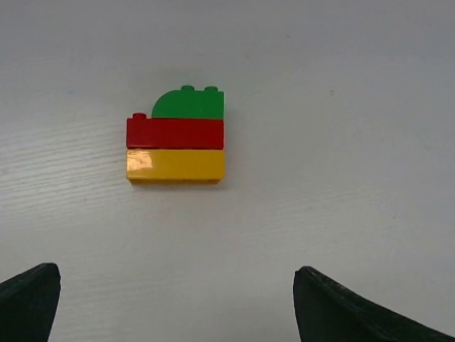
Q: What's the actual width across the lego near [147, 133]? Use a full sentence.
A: Measured across, the lego near [147, 133] comes to 1.8cm.
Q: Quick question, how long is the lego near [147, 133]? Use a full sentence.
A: Physically, the lego near [147, 133] is about 6.3cm in length.
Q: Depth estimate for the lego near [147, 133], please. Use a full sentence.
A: The camera sees the lego near [147, 133] at a depth of 26.4cm.
